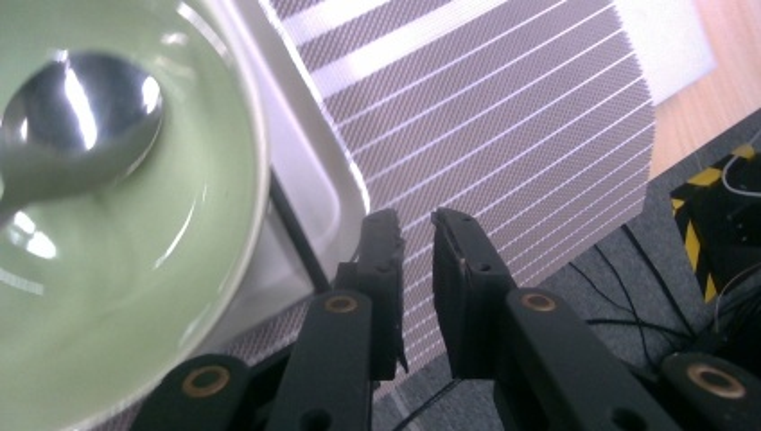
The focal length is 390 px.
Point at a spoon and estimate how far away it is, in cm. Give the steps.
Location: (79, 123)
Edges: (43, 67), (92, 188)
Apparent size = √((92 − 43)² + (188 − 67)²) = 131 px
Real size ≈ 3.7 cm
Depth = focal length × real size / apparent size = 390 × 3.7 / 131 = 11.0 cm
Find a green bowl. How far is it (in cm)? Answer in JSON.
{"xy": [124, 255], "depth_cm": 13.0}
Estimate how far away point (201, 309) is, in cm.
9.2
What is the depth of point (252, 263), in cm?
14.9
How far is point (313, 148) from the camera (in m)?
0.157
